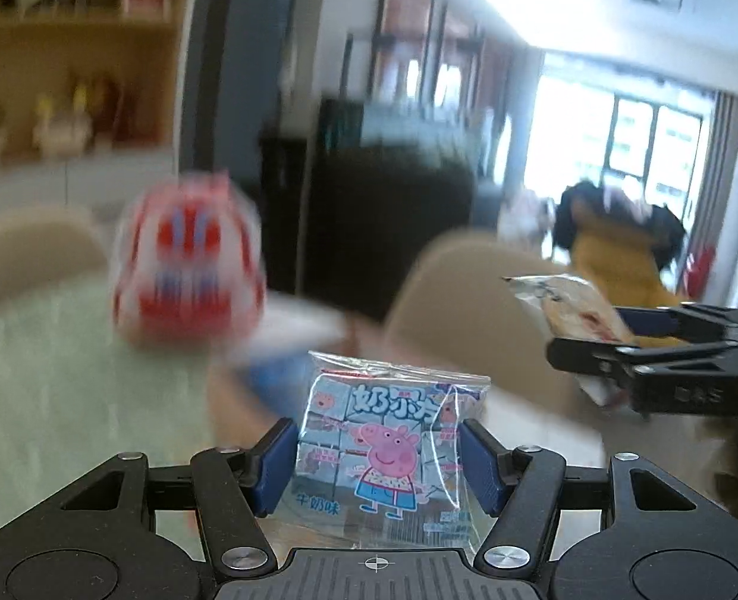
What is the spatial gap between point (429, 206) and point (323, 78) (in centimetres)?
99.8

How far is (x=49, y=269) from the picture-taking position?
0.767m

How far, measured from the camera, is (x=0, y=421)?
13.57 inches

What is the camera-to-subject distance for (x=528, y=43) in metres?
3.761

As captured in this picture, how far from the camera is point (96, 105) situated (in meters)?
1.294

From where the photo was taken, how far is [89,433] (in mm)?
369

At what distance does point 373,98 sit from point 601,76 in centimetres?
287.7

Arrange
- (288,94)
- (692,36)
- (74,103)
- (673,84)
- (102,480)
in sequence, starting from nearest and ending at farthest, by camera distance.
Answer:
(102,480)
(74,103)
(288,94)
(692,36)
(673,84)

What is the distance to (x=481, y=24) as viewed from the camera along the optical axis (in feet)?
11.012

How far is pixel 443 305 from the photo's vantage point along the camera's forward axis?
2.957 feet

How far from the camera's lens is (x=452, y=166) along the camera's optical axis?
2097 mm

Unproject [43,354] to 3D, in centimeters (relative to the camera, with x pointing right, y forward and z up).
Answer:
(-43.1, 47.2, -6.6)

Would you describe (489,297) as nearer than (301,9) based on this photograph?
Yes

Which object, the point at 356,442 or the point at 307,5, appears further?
the point at 307,5

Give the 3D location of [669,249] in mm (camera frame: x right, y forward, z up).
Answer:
(1649, 2045, 298)

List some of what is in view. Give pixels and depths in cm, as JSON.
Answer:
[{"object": "pale green table", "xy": [53, 405], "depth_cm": 39.3}]

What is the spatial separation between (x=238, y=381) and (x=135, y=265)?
0.786 feet

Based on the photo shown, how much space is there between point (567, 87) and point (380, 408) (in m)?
4.834
